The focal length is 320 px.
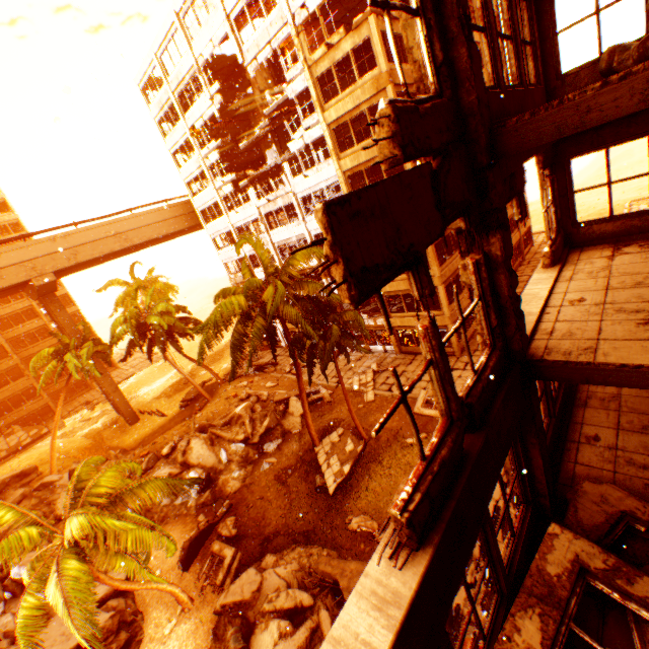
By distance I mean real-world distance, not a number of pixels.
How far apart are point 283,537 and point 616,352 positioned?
15.9 m

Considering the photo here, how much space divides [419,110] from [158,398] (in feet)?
144

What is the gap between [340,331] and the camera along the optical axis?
15.6 metres

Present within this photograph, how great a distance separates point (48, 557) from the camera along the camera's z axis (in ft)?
29.9

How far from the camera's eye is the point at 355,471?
17125 millimetres

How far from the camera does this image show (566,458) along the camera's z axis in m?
6.22

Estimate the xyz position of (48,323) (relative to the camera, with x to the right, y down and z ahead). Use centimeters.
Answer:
(-3912, -7, 4594)

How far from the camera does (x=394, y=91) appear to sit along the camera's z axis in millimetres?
18141

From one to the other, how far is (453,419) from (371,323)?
2414cm

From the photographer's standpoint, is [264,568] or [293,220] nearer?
[264,568]

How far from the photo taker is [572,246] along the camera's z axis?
7.49 meters

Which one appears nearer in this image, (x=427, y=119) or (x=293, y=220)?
(x=427, y=119)

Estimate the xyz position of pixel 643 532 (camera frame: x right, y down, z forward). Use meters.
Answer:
(4.71, 3.08, 4.79)

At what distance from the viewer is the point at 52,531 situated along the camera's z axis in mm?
8773

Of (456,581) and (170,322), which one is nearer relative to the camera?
(456,581)

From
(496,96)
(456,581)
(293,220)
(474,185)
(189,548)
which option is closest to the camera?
(456,581)

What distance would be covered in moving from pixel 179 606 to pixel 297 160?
33906mm

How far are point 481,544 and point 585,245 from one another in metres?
6.84

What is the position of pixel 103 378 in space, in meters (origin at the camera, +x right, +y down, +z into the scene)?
(-23.73, 5.84, 34.91)

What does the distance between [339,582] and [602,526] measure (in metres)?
9.41

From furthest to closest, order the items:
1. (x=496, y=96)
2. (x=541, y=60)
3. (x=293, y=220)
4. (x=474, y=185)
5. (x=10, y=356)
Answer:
(x=10, y=356) > (x=293, y=220) > (x=541, y=60) > (x=496, y=96) > (x=474, y=185)

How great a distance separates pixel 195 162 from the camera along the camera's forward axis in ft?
104

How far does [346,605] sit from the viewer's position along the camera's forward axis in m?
2.54
